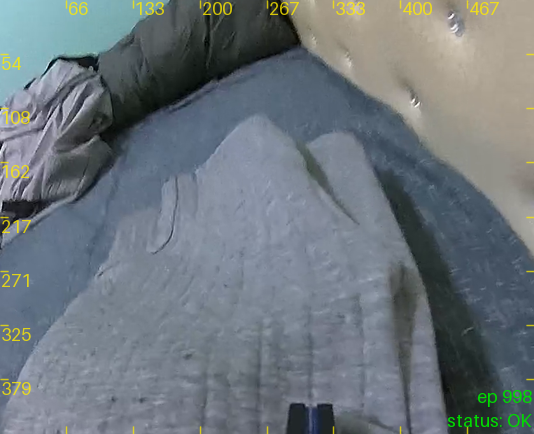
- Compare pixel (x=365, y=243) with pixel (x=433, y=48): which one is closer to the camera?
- Pixel (x=365, y=243) is nearer.
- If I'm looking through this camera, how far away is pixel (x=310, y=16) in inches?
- Around 23.5 inches.
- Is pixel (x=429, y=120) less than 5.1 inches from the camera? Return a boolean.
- false
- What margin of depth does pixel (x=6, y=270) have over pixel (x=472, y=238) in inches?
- About 10.5 inches.
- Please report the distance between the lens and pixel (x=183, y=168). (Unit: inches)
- It's roughly 18.5 inches from the lens.
